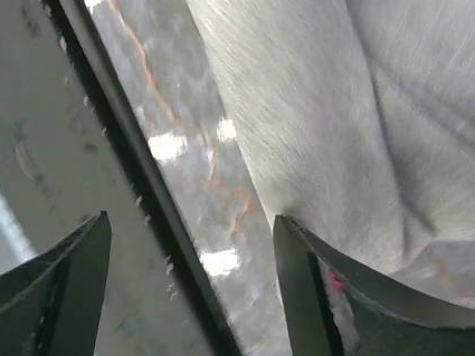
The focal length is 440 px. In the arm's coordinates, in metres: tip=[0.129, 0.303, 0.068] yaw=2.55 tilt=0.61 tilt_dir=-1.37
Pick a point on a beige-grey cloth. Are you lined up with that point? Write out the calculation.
Beige-grey cloth: pixel (379, 30)
Where the gripper would land, going straight down: (251, 159)
Offset right in the picture ~ 0.045 m
Offset up in the picture ~ 0.060 m
Picture right, in the arm's axes = (cos(yaw), sin(yaw)) = (cos(2.55), sin(2.55)) = (-0.830, 0.558)
Picture up, in the arm's axes = (-sin(yaw), cos(yaw)) = (-0.558, -0.830)
Move = offset right * picture right + offset up * picture up = 0.045 * (-0.830, 0.558) + 0.060 * (-0.558, -0.830) = (-0.071, -0.025) m
Target = tip + move = (0.129, 0.303) + (-0.071, -0.025) = (0.058, 0.278) m
Length of the move = sqrt((-0.071)**2 + (-0.025)**2) = 0.075 m
Lined up (within 0.02 m)? 0.075 >= 0.02, so no
